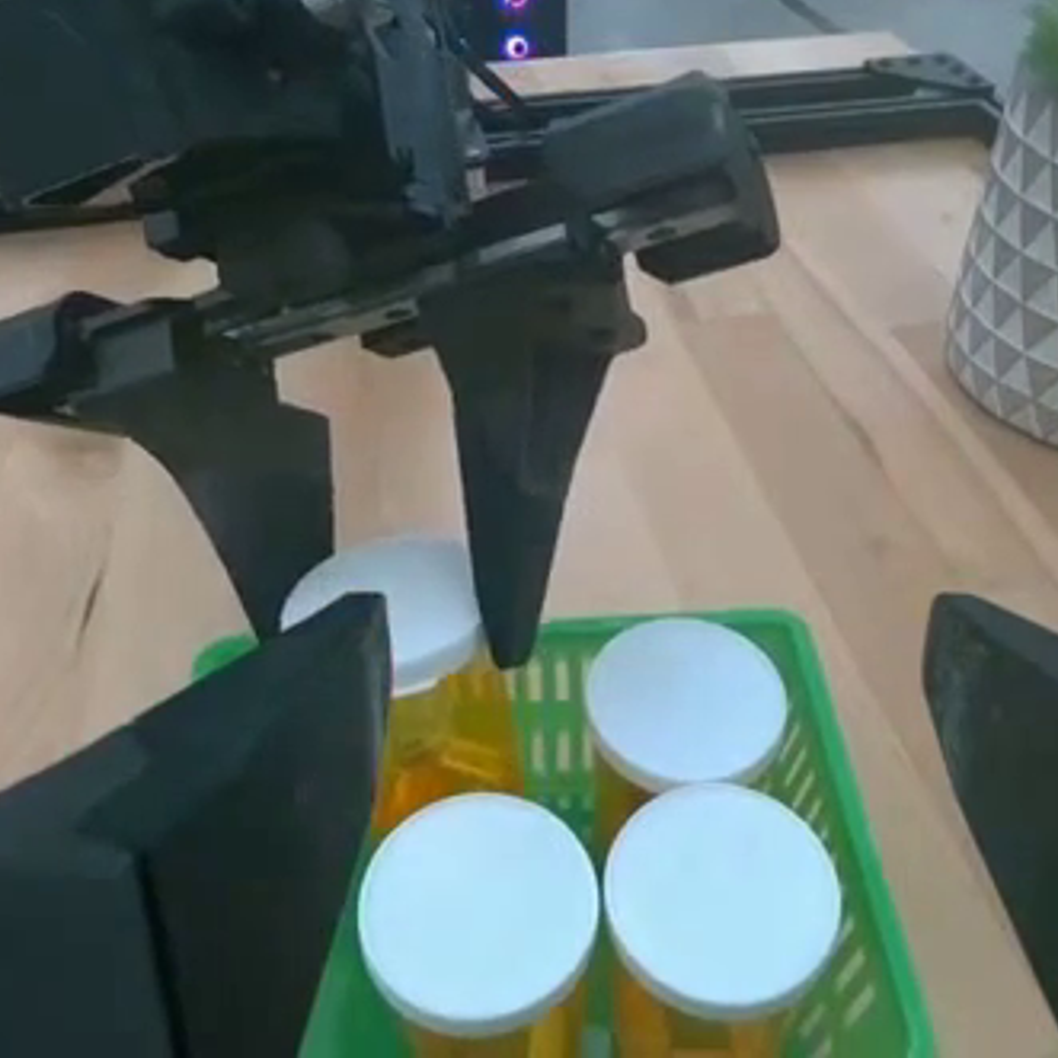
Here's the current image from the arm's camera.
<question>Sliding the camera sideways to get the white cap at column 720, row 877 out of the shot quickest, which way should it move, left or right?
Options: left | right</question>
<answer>left</answer>
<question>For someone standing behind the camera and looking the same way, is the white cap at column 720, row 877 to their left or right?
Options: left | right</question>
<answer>right</answer>
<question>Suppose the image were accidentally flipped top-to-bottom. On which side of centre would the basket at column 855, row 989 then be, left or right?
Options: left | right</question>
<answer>right</answer>
